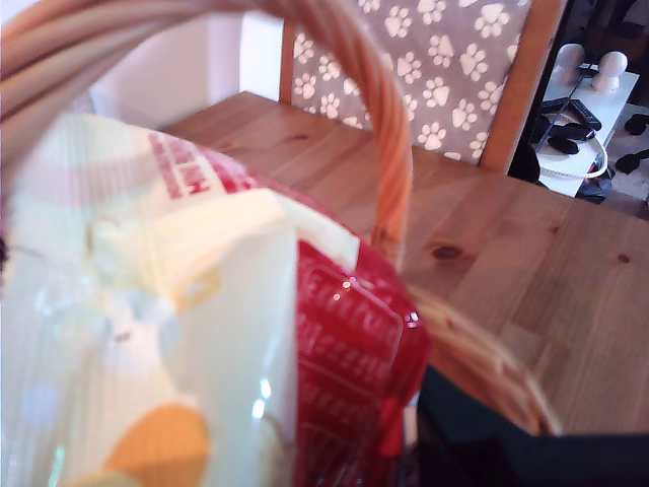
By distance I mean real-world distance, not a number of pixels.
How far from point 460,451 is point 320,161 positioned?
1.567ft

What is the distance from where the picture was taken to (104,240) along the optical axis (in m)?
0.09

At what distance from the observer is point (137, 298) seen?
8.3 cm

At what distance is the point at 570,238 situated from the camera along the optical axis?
0.43 metres

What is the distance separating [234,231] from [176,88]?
22.09 inches

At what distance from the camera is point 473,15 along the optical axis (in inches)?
17.91

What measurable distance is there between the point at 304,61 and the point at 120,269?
22.06 inches

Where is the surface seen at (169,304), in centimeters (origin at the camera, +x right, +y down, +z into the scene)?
(-2.9, 1.0, 8.2)

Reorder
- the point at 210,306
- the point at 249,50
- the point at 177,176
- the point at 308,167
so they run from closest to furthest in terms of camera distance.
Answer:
the point at 210,306, the point at 177,176, the point at 308,167, the point at 249,50

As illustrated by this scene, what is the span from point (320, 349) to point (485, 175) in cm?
46.5

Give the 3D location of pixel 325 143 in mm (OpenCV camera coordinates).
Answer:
(-8, -129, 560)

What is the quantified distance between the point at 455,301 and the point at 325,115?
1.142ft

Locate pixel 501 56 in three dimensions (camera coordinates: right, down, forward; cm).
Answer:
(16.8, -19.1, 45.7)

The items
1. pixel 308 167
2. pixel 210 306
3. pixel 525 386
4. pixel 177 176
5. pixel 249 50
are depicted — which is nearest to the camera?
pixel 210 306

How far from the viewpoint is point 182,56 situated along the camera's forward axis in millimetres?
572

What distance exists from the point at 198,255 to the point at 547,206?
0.45m

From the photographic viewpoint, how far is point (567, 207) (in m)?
0.46

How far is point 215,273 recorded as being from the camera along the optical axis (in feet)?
0.28

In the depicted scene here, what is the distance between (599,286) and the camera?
381mm

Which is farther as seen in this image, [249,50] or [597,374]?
[249,50]

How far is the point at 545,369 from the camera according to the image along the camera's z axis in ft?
1.05

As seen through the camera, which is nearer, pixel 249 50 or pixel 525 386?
pixel 525 386
